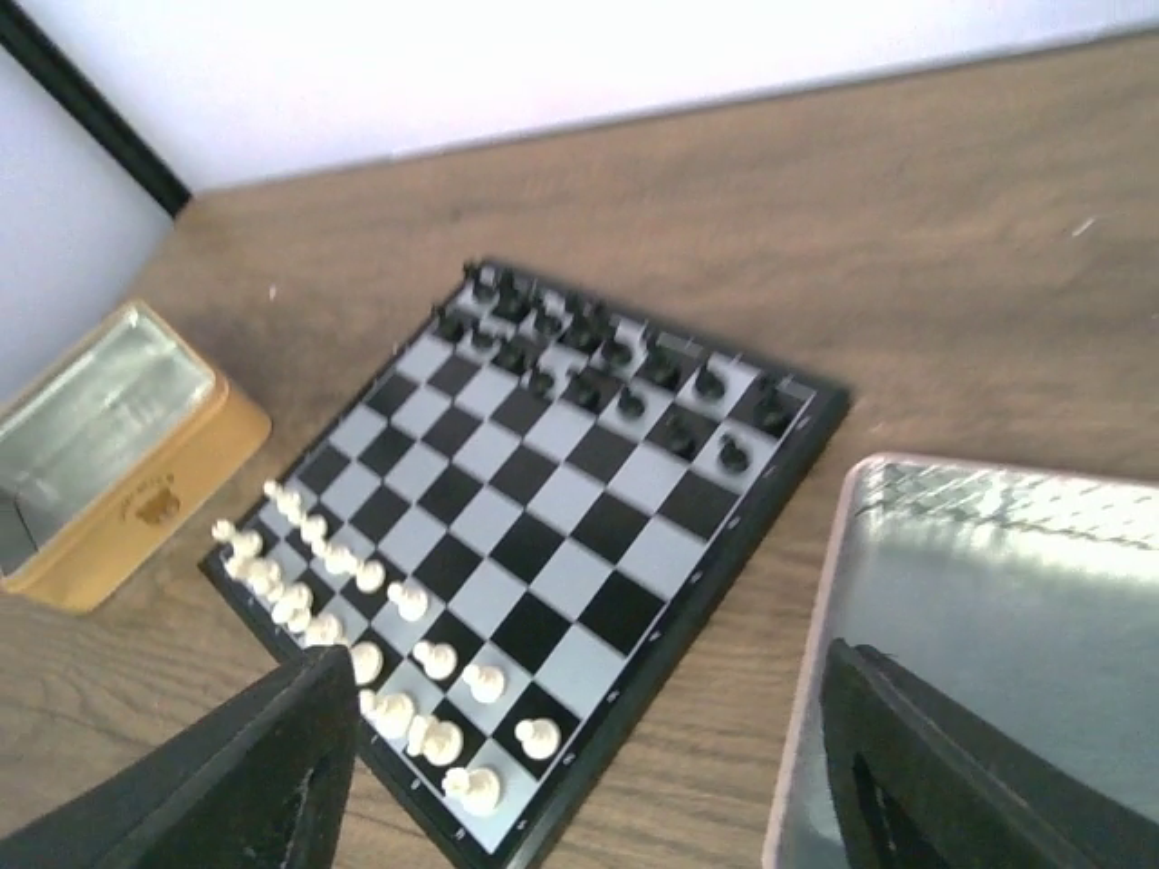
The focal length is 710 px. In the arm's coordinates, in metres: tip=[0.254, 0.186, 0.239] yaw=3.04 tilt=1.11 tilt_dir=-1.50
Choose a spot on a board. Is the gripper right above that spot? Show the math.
Board: pixel (513, 469)
Going straight down, the gripper lands at: (766, 846)
Gap right in the picture ≈ -0.114 m
Gap up in the picture ≈ 0.189 m
Picture right, in the arm's axes = (cos(yaw), sin(yaw)) = (cos(3.04), sin(3.04)) = (-0.995, 0.101)
Picture up, in the arm's axes = (-sin(yaw), cos(yaw)) = (-0.101, -0.995)
Move = gap right × picture right + gap up × picture up = -0.114 × (-0.995, 0.101) + 0.189 × (-0.101, -0.995) = (0.094, -0.200) m
Target = tip + move = (0.254, 0.186) + (0.094, -0.200) = (0.348, -0.014) m
Distance to move = √(0.094² + (-0.200)²) = 0.221 m
Lined up (within 0.02 m)? 0.221 ≥ 0.02, so no
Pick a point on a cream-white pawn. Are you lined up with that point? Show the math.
Cream-white pawn: pixel (477, 788)
Going straight down, the gripper lands at: (766, 846)
Gap right in the picture ≈ -0.119 m
Gap up in the picture ≈ 0.027 m
Picture right, in the arm's axes = (cos(yaw), sin(yaw)) = (cos(3.04), sin(3.04)) = (-0.995, 0.101)
Picture up, in the arm's axes = (-sin(yaw), cos(yaw)) = (-0.101, -0.995)
Move = gap right × picture right + gap up × picture up = -0.119 × (-0.995, 0.101) + 0.027 × (-0.101, -0.995) = (0.116, -0.039) m
Target = tip + move = (0.254, 0.186) + (0.116, -0.039) = (0.370, 0.147) m
Distance to move = √(0.116² + (-0.039)²) = 0.122 m
Lined up (within 0.02 m)? 0.122 ≥ 0.02, so no
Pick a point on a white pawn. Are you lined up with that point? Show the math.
White pawn: pixel (484, 679)
Going straight down, the gripper lands at: (766, 846)
Gap right in the picture ≈ -0.119 m
Gap up in the picture ≈ 0.072 m
Picture right, in the arm's axes = (cos(yaw), sin(yaw)) = (cos(3.04), sin(3.04)) = (-0.995, 0.101)
Picture up, in the arm's axes = (-sin(yaw), cos(yaw)) = (-0.101, -0.995)
Move = gap right × picture right + gap up × picture up = -0.119 × (-0.995, 0.101) + 0.072 × (-0.101, -0.995) = (0.111, -0.084) m
Target = tip + move = (0.254, 0.186) + (0.111, -0.084) = (0.365, 0.102) m
Distance to move = √(0.111² + (-0.084)²) = 0.139 m
Lined up (within 0.02 m)? 0.139 ≥ 0.02, so no
